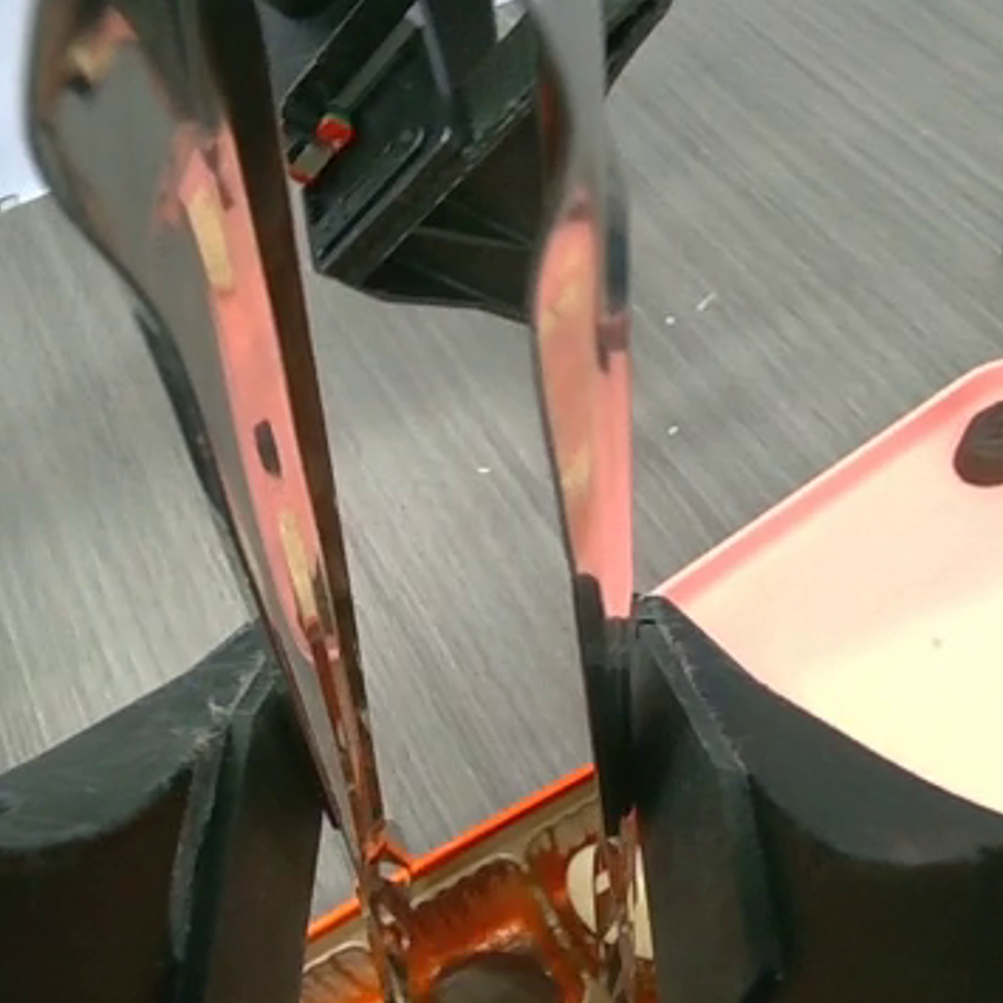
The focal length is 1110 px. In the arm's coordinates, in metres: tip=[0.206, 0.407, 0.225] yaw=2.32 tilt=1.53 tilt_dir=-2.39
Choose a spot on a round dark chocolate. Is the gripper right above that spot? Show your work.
Round dark chocolate: at (498, 993)
Spot straight below the gripper: (575, 989)
Gap right in the picture ≈ -0.021 m
Gap up in the picture ≈ -0.001 m
Picture right, in the arm's axes = (cos(yaw), sin(yaw)) = (cos(2.32), sin(2.32)) = (-0.681, 0.732)
Picture up, in the arm's axes = (-sin(yaw), cos(yaw)) = (-0.732, -0.681)
Move = gap right * picture right + gap up * picture up = -0.021 * (-0.681, 0.732) + (-0.001) * (-0.732, -0.681) = (0.015, -0.015) m
Target = tip + move = (0.206, 0.407) + (0.015, -0.015) = (0.221, 0.392) m
Length of the move = sqrt(0.015^2 + (-0.015)^2) = 0.021 m
Lined up (within 0.02 m)? 0.021 >= 0.02, so no
